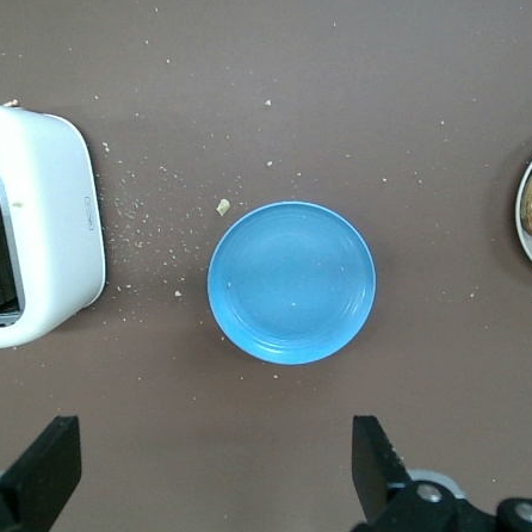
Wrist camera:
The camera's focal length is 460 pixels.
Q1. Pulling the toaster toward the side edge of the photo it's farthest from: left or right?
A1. Right

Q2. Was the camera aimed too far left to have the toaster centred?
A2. No

